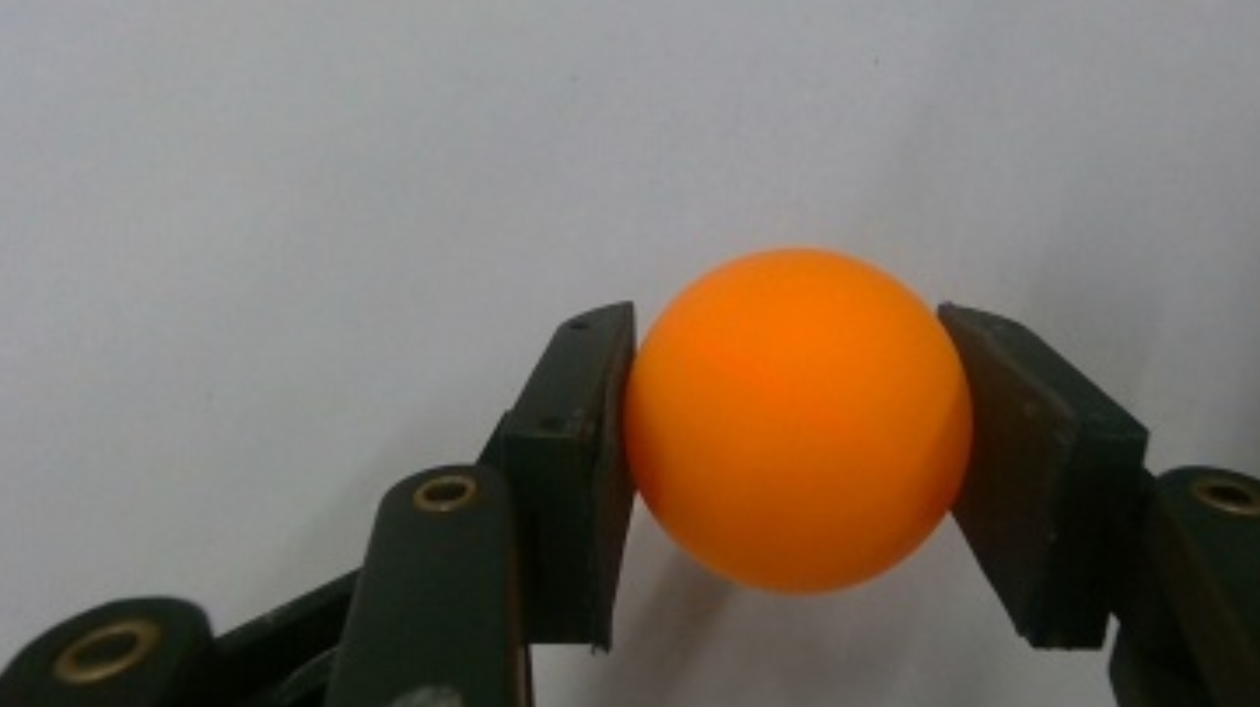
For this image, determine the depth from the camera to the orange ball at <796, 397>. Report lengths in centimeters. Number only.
6.8

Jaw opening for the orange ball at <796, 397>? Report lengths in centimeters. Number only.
3.4

